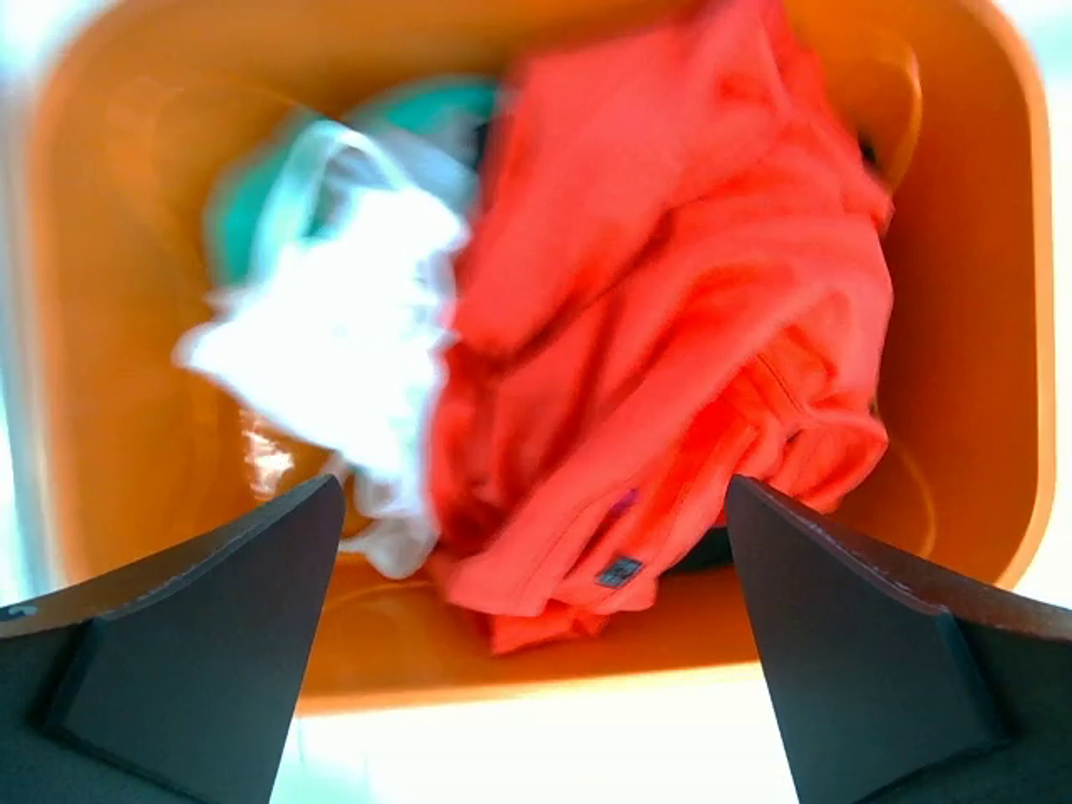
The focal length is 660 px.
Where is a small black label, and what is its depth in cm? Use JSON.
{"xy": [623, 568], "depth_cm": 24.2}
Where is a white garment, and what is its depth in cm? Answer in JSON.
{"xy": [329, 342], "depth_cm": 25.6}
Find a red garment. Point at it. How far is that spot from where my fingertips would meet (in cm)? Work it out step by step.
Where the fingertips would meet: at (533, 488), depth ≈ 14.9 cm
Red garment: at (675, 297), depth ≈ 22.1 cm
Forward = object depth − fingertip depth = 22.1 − 14.9 = 7.2 cm
Right of the fingertips ≈ 4.7 cm
Down from the fingertips ≈ -5.6 cm
Total distance = √(forward² + right² + down²) = √(7.2² + 4.7² + (-5.6)²) = 10.3 cm
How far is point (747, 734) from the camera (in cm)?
42.6
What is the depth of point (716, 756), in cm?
42.7
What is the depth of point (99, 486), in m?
0.257
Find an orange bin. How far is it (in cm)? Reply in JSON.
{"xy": [170, 91], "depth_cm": 27.2}
